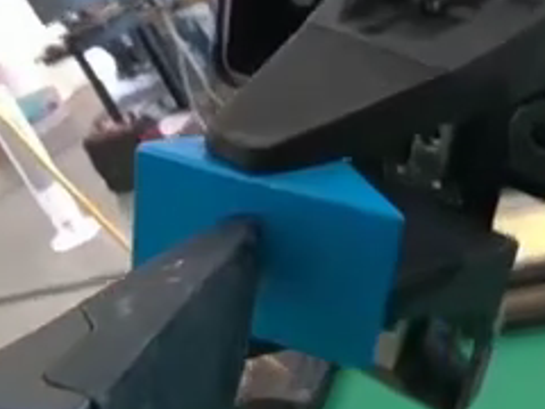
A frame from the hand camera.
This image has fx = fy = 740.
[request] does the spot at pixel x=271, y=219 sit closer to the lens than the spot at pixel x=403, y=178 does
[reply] Yes.
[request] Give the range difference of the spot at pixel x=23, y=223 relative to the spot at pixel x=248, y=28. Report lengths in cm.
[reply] 436.4 cm.
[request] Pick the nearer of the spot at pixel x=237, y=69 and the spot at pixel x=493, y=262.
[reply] The spot at pixel x=493, y=262.
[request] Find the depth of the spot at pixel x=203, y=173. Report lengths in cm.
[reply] 10.7 cm.
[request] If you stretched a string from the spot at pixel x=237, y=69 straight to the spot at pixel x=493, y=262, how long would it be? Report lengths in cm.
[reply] 9.9 cm.
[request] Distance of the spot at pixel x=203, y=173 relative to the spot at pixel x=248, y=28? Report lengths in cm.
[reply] 11.4 cm.
